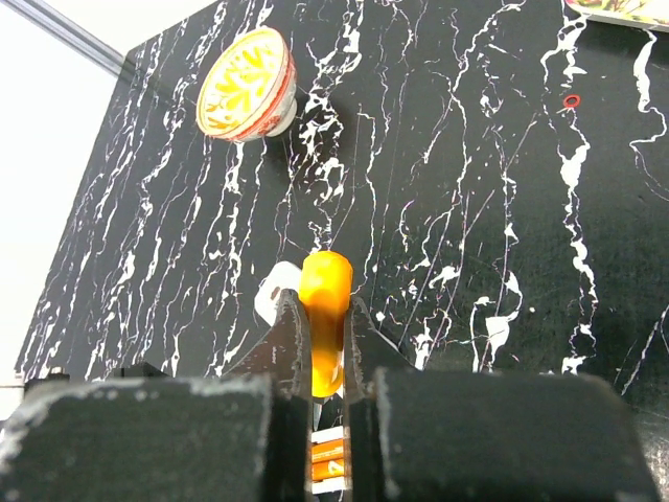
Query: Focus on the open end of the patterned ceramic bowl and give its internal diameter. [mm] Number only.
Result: 109
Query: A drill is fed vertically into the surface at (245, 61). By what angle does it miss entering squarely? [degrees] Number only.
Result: 65
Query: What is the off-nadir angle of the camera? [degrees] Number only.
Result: 40
